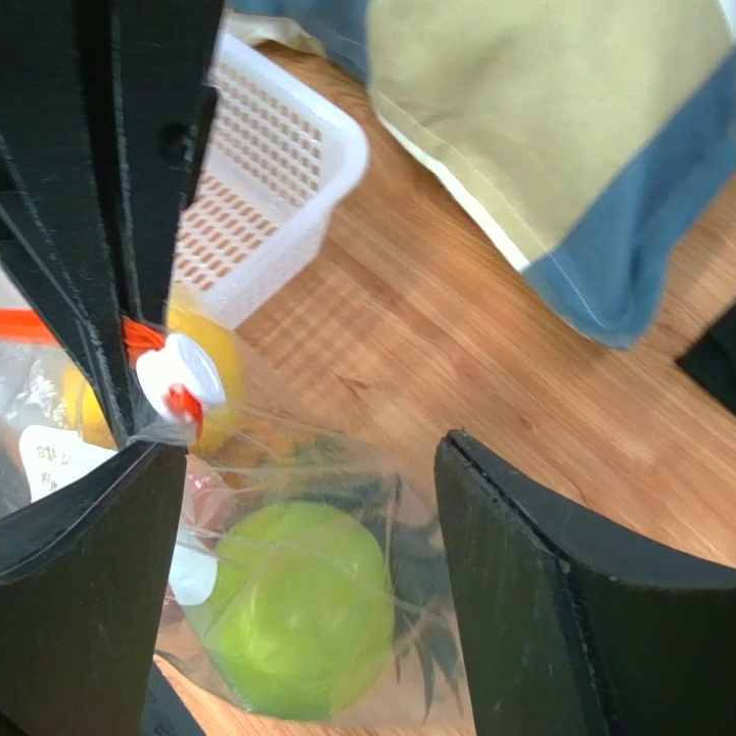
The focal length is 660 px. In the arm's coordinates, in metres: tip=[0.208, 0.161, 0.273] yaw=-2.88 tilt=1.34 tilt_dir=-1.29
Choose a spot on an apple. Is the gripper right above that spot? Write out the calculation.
Apple: at (301, 606)
Where the gripper would land: (360, 592)
Gap right in the picture: about -0.013 m
Gap up in the picture: about -0.025 m
Picture right, in the arm's axes = (cos(yaw), sin(yaw)) = (cos(-2.88), sin(-2.88)) = (-0.966, -0.259)
Picture up, in the arm's axes = (-sin(yaw), cos(yaw)) = (0.259, -0.966)
Move = gap right * picture right + gap up * picture up = -0.013 * (-0.966, -0.259) + (-0.025) * (0.259, -0.966) = (0.006, 0.028) m
New position = tip + move = (0.208, 0.161) + (0.006, 0.028) = (0.214, 0.189) m
Length of the move = sqrt(0.006^2 + 0.028^2) = 0.029 m
Lined up (within 0.02 m)? 0.029 >= 0.02, so no
